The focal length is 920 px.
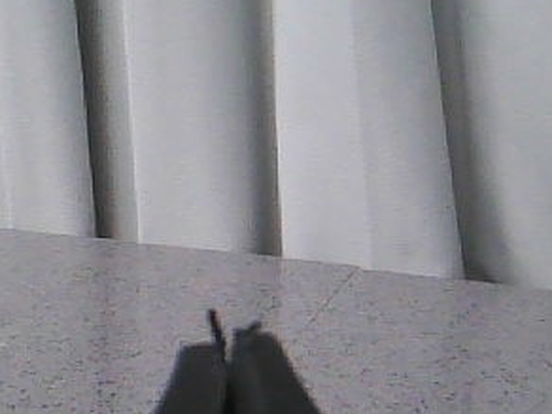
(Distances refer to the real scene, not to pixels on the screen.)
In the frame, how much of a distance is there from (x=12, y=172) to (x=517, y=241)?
38.5 centimetres

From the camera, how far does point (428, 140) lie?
61.0 centimetres

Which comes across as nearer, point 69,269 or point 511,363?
point 511,363

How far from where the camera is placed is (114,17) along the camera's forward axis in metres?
0.692

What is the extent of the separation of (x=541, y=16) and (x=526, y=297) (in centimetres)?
17.8

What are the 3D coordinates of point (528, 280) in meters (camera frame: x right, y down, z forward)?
(0.171, 0.049, 0.643)

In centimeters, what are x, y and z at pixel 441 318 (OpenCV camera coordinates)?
(9.7, 6.5, 55.3)

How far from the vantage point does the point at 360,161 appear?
620 mm

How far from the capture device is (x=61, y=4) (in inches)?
27.01

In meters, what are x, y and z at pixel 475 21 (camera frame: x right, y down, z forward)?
(0.131, -0.122, 0.611)

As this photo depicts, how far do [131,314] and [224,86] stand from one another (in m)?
0.190

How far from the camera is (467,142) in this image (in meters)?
0.630

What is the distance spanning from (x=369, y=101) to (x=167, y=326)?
0.196m

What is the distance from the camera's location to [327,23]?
1.986 ft

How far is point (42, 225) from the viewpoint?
28.84 inches

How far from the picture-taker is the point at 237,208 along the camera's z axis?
2.233ft

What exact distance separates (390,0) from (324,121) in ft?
0.307

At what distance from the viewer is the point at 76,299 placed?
23.10 inches

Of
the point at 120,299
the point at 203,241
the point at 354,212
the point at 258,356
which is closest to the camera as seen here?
the point at 258,356

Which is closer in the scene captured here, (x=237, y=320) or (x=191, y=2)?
(x=237, y=320)

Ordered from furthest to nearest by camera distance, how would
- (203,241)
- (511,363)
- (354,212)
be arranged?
(203,241)
(354,212)
(511,363)

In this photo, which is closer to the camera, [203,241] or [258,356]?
[258,356]

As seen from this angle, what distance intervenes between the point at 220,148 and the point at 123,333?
0.603ft
